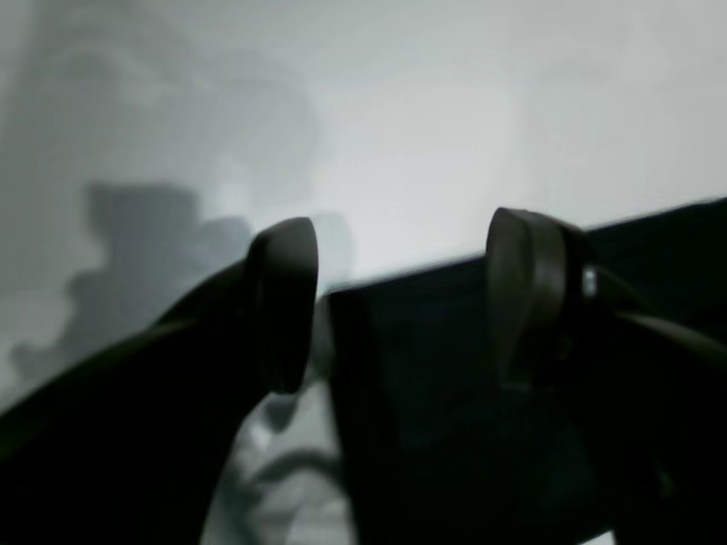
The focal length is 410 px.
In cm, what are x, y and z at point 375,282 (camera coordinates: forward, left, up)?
(25.5, -0.9, -0.6)

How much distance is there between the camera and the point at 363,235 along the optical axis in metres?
0.257

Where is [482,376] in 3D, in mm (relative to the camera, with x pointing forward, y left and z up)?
(254, -76, -66)

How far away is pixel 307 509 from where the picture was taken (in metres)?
0.236

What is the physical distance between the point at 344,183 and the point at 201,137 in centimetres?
8.5

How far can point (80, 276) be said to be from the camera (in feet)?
0.766

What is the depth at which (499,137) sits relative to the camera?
281mm

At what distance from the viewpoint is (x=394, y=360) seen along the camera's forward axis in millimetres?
251

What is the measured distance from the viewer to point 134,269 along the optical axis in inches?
9.34

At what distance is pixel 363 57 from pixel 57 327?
234mm

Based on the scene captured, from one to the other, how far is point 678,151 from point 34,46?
1.426 ft

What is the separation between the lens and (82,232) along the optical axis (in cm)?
23.6

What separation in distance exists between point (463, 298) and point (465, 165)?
91mm

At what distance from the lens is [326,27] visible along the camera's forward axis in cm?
27.1
